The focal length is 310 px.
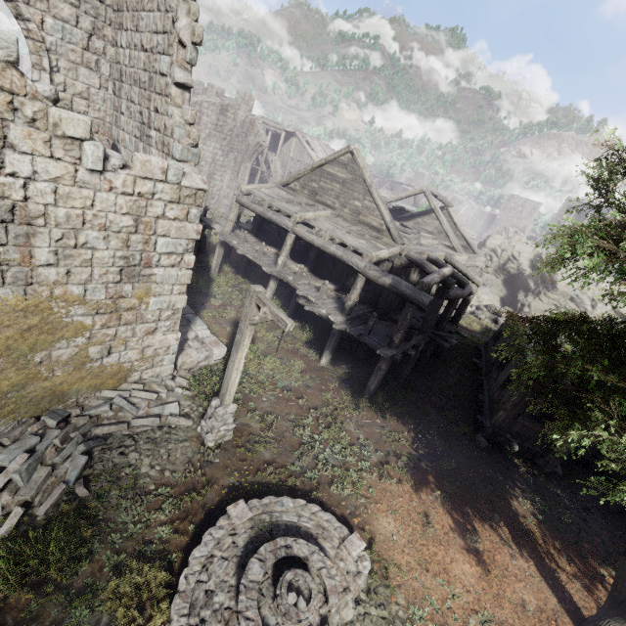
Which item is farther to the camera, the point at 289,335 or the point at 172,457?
the point at 289,335

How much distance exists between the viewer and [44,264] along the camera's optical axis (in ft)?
20.4

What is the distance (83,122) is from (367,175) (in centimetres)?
1146

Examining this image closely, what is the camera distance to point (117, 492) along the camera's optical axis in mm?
7012

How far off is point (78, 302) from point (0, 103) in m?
3.75

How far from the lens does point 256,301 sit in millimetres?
7148

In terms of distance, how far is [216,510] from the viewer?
732 centimetres

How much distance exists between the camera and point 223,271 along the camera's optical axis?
64.5ft

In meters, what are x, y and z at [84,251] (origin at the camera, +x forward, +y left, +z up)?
(6.57, 4.80, 1.28)

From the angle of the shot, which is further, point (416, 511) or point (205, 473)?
point (416, 511)

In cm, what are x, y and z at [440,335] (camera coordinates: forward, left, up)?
(1397, -570, -103)

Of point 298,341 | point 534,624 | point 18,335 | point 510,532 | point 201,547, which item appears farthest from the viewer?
point 298,341

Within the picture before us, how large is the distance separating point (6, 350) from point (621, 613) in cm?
1407

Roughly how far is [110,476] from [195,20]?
10.8 m

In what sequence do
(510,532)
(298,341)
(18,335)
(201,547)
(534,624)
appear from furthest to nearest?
(298,341) > (510,532) > (534,624) > (18,335) > (201,547)

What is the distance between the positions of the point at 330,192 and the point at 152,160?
10.7 m

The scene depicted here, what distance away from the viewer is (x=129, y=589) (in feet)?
18.1

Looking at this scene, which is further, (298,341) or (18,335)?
(298,341)

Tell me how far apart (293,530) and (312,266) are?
1183 centimetres

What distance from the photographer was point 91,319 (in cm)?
740

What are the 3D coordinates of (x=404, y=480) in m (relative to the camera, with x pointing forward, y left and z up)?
(9.63, -2.81, -5.16)

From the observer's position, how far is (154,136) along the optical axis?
8.28 m

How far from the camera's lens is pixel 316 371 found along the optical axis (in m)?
13.5
